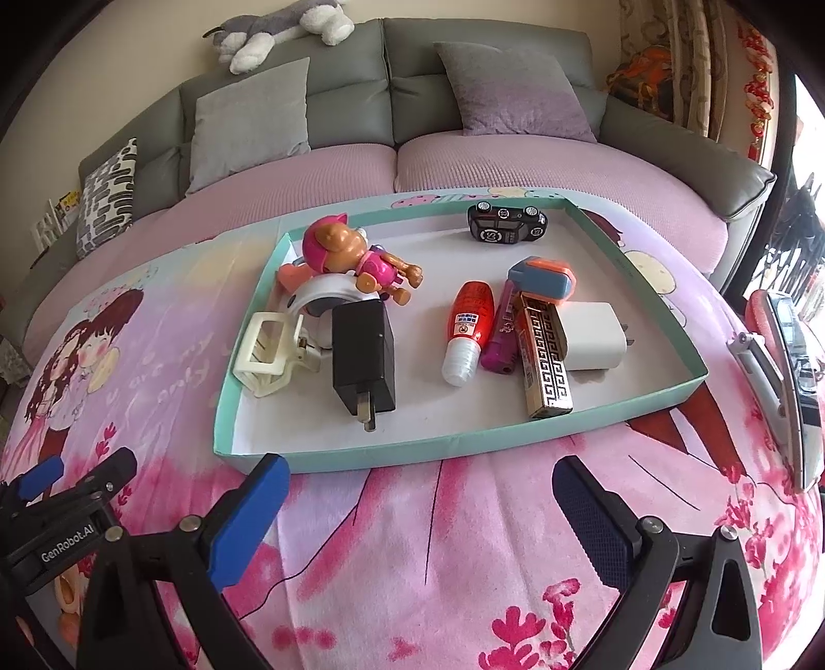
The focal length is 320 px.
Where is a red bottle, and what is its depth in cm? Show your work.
Position in the image: (469, 330)
Edge pixels: (447, 328), (488, 338)
Apparent span = √((488 − 447)² + (338 − 328)²) = 42 px
Physical span ≈ 2.5 cm
Depth = focal length × physical span / apparent span = 320 × 2.5 / 42 = 19.0 cm
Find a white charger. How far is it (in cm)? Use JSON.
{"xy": [592, 335], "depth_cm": 16.2}
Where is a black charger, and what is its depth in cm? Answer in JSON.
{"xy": [363, 355], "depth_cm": 15.5}
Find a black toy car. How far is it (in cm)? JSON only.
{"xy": [508, 223], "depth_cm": 25.1}
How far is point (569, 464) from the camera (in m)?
0.093
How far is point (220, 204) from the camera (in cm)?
50.1
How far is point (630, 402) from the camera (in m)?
0.131
